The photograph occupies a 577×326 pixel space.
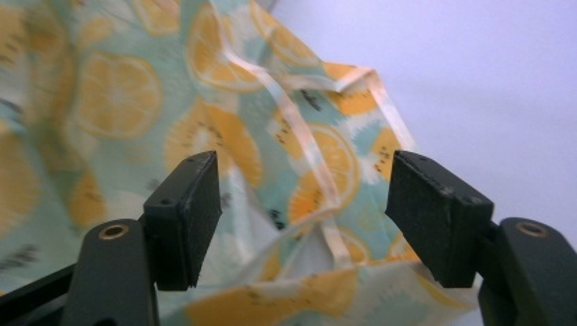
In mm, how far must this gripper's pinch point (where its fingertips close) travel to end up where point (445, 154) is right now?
83

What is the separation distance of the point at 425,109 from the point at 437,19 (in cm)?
7.4

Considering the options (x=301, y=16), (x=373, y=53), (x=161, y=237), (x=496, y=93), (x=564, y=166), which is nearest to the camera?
(x=161, y=237)

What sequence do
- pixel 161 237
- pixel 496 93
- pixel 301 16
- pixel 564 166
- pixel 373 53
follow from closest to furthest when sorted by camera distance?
pixel 161 237 → pixel 564 166 → pixel 496 93 → pixel 373 53 → pixel 301 16

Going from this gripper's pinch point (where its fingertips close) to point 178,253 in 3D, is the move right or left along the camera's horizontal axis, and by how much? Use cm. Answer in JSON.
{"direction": "left", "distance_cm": 3.3}

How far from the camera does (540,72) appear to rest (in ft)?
0.533

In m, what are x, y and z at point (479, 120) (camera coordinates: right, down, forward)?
(0.102, -0.023, 0.156)

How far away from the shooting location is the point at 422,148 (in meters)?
0.154

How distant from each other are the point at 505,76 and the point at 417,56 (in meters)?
0.049

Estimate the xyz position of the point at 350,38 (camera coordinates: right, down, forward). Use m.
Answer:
(0.043, -0.085, 0.201)

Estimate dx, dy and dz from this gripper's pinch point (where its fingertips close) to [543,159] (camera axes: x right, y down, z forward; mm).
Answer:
(114, -8, 29)

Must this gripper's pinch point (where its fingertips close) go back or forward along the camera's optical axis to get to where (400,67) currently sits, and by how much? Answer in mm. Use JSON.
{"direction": "forward", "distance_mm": 69}

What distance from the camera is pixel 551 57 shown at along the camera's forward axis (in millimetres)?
165

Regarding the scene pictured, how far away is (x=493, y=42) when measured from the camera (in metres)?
0.177

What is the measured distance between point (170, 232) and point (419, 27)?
20.0 cm

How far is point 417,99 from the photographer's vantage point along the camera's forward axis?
169 millimetres

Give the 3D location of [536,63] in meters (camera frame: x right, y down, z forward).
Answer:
(0.140, -0.056, 0.166)

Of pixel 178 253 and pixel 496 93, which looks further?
pixel 496 93

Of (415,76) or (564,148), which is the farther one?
(415,76)

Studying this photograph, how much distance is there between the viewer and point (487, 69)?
0.170m

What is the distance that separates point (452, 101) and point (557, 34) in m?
0.076

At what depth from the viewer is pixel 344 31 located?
0.205 m

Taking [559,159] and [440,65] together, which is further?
[440,65]

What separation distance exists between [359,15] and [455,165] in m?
0.128

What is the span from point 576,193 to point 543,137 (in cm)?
3.0

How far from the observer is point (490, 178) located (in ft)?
0.464

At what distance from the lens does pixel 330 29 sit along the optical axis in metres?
0.209
